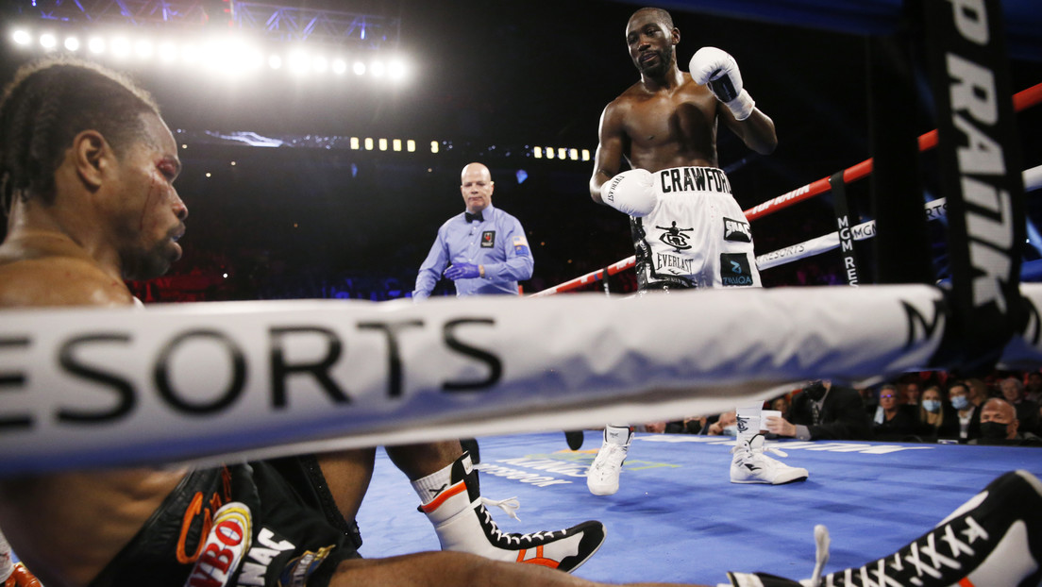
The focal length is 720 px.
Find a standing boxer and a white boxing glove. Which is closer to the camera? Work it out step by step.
Standing boxer: at (682, 200), depth ≈ 268.9 cm
White boxing glove: at (722, 79), depth ≈ 234.6 cm
Compare the depths: 234.6 < 268.9
Answer: white boxing glove
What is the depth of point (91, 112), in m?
1.347
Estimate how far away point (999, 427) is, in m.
3.877
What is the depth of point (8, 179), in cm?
134.4
